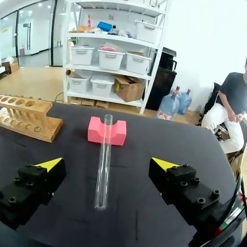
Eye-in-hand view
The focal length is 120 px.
- The pink block @ (x=118, y=134) and pixel (x=79, y=122): distance (centimeters)? Leave out the unit.
= 11.5
- Can you tell how far pixel (x=79, y=122) is from the camera (centimeters)? Leave out the unit.
= 28.8
- What's the camera depth reading for pixel (x=14, y=153) (centimeters)? Leave out the unit.
= 16.5
- depth from camera for the pink block @ (x=118, y=134)
Report lengths in centimeters. Leave out the unit.
= 24.0
- Which is nearest the camera out of pixel (x=20, y=127) and pixel (x=157, y=163)?
= pixel (x=157, y=163)
- Which is nearer to the camera, would you say: pixel (x=96, y=67) or pixel (x=21, y=162)?
= pixel (x=21, y=162)
- i need the depth for pixel (x=127, y=84)
Report lengths in centimeters. Leave out the unit.
= 141.8
